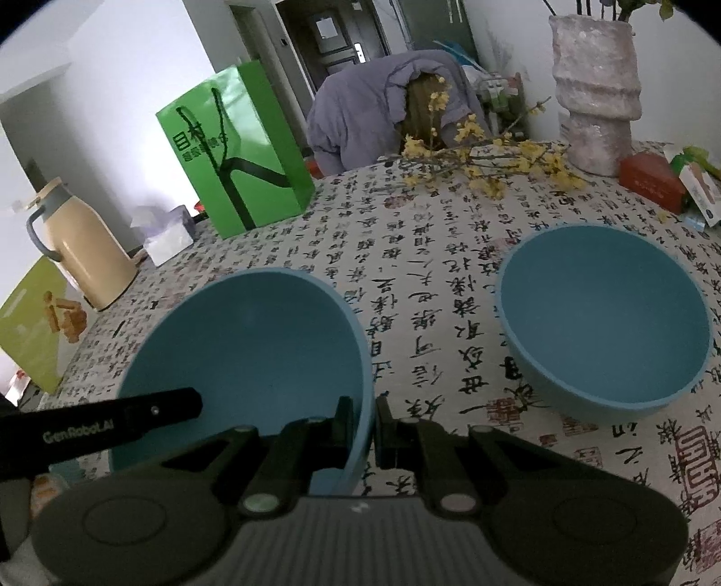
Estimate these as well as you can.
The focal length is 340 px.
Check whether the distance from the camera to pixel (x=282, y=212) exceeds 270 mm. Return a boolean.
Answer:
True
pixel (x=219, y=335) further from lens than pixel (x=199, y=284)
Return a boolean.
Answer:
False
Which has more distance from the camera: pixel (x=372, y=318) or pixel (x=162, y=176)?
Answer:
pixel (x=162, y=176)
